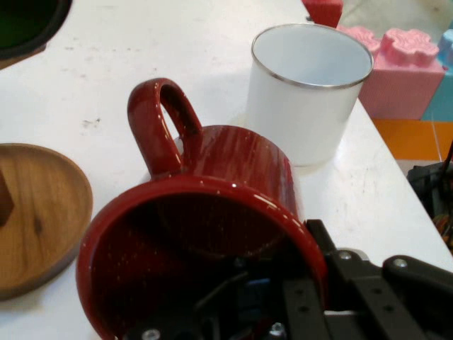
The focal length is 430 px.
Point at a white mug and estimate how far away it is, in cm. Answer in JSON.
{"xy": [310, 69], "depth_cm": 43.6}
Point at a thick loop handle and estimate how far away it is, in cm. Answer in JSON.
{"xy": [163, 157], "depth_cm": 14.0}
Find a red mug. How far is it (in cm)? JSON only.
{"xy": [153, 236], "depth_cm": 19.3}
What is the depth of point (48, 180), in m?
0.36
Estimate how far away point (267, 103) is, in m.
0.38
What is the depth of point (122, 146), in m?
0.42
